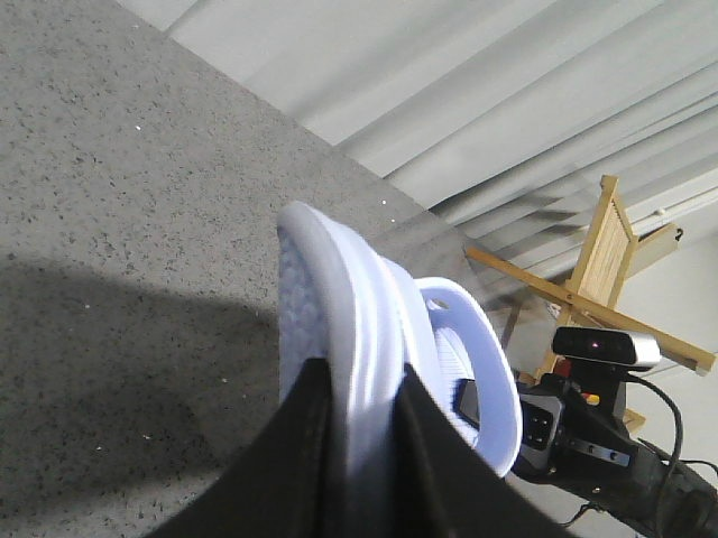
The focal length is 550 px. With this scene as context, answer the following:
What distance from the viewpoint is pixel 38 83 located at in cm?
30.8

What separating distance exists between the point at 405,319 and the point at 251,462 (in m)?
0.076

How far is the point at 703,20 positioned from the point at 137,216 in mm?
672

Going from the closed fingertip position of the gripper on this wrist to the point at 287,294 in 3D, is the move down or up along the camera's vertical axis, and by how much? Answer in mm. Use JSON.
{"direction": "up", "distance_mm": 22}

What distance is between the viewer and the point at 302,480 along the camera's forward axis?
72 mm

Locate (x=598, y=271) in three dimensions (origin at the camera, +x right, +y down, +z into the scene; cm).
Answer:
(43.8, 4.6, 102.0)

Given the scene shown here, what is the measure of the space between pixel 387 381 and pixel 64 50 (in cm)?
32.6

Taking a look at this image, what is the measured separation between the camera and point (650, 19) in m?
0.620

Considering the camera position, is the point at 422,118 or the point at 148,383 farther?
the point at 422,118

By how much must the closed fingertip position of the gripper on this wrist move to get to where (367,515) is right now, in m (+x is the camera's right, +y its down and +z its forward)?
(0.002, 0.011, -0.025)

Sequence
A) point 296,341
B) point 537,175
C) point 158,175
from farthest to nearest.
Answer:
point 537,175, point 158,175, point 296,341

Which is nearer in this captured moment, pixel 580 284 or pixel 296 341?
pixel 296 341

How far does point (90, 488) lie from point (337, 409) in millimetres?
193

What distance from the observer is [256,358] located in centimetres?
36.9

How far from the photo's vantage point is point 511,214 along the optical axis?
3.387 ft

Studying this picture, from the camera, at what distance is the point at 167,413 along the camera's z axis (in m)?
0.289

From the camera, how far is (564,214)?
1113 millimetres

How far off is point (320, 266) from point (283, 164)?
41.4 cm

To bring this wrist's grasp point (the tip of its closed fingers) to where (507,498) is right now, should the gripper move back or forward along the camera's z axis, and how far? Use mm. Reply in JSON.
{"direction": "back", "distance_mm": 46}

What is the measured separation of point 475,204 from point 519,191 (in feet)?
0.268

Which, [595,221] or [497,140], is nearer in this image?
[497,140]

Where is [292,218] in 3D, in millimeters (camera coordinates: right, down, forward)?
(-17, -7, 135)

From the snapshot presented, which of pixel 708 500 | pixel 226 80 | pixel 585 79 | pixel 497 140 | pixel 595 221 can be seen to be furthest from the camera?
pixel 595 221

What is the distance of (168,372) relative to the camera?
301 millimetres

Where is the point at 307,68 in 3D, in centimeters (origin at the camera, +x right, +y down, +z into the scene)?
(-5.0, -17.1, 53.4)

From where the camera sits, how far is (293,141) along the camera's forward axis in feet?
1.833

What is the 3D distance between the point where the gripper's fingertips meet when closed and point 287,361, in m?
0.022
